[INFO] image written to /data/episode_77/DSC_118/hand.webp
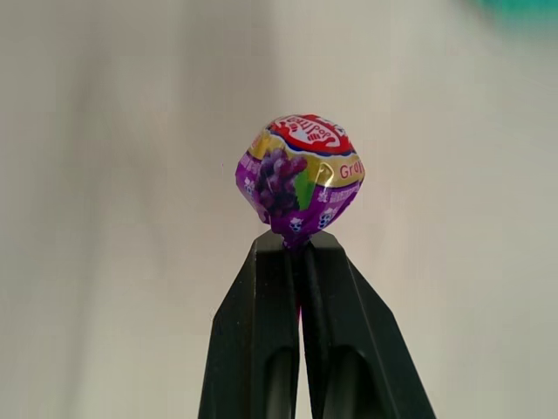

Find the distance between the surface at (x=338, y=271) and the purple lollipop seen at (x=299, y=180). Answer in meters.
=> Approximately 0.021 m.
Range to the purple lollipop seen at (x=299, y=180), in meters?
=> Roughly 0.073 m.
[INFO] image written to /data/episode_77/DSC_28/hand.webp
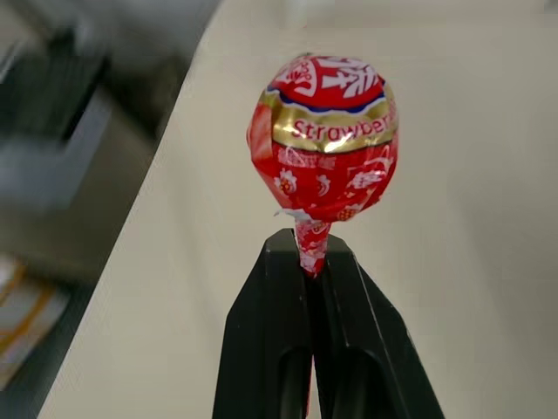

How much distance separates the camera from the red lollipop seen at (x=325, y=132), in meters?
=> 0.061 m, roughly.
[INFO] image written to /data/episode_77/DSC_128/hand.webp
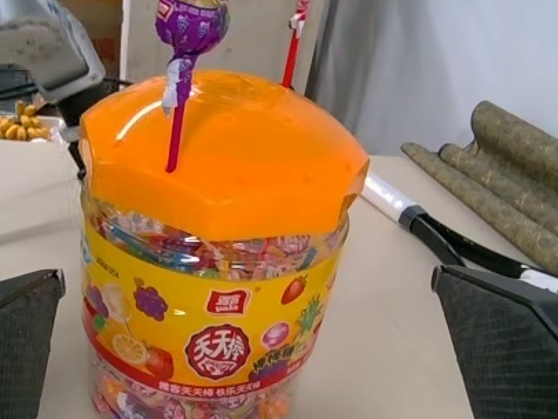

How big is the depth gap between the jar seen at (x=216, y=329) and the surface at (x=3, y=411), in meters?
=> Approximately 0.189 m.
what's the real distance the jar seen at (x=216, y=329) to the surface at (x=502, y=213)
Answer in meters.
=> I get 0.529 m.
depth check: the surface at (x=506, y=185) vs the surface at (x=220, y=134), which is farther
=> My answer is the surface at (x=506, y=185).
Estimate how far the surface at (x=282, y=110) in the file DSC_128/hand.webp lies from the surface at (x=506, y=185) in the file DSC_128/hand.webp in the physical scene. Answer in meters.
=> Around 0.585 m.
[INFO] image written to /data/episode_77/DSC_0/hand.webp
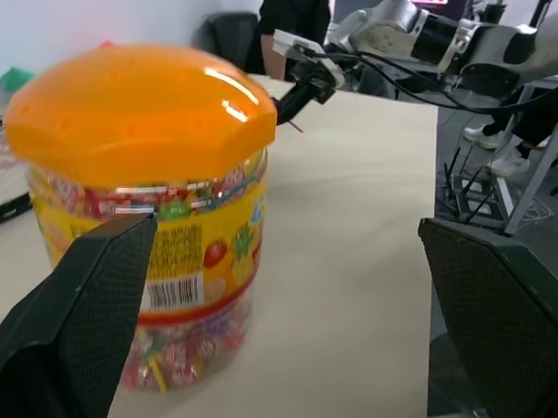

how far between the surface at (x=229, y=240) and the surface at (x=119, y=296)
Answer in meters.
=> 0.124 m
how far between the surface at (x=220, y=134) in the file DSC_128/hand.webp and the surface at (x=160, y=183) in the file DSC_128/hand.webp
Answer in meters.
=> Close to 0.034 m.
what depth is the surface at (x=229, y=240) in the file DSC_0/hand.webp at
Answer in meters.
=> Close to 0.198 m.
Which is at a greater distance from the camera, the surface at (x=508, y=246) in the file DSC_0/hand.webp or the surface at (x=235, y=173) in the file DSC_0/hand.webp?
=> The surface at (x=235, y=173) in the file DSC_0/hand.webp is further away.
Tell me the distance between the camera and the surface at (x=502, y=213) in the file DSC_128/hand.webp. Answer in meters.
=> Roughly 0.689 m.
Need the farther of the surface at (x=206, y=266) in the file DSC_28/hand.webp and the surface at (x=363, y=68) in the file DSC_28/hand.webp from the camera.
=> Farther: the surface at (x=206, y=266) in the file DSC_28/hand.webp
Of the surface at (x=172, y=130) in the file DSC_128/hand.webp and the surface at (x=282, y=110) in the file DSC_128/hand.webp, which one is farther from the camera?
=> That would be the surface at (x=282, y=110) in the file DSC_128/hand.webp.
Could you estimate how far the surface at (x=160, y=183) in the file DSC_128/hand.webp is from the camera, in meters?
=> 0.229 m, roughly.
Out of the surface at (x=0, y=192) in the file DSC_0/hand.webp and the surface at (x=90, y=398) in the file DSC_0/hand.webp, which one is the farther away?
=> I'd go with the surface at (x=0, y=192) in the file DSC_0/hand.webp.
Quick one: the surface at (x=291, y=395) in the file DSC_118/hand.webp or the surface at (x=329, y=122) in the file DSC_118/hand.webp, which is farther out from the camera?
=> The surface at (x=329, y=122) in the file DSC_118/hand.webp.
